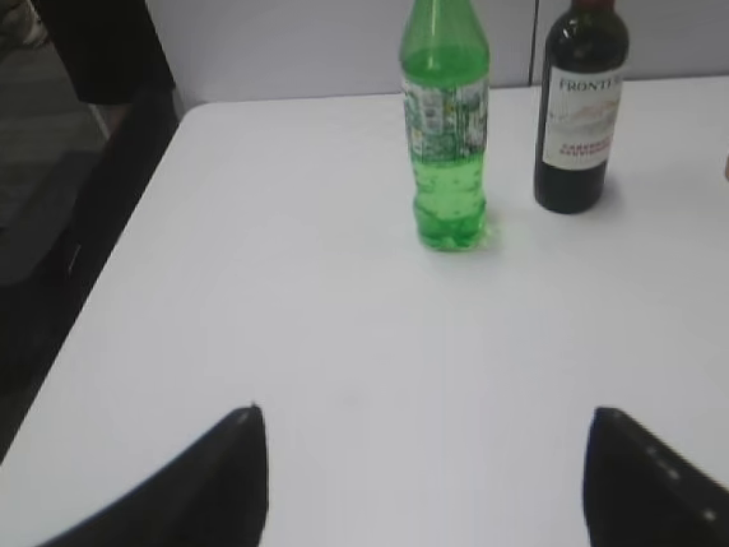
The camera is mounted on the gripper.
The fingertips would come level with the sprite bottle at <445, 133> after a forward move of 34.7 centimetres.
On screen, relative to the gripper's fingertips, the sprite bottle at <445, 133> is higher.
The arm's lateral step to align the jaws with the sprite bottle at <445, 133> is 1.9 centimetres right.
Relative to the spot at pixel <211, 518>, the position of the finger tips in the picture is higher.
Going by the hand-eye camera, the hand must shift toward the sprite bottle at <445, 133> up.
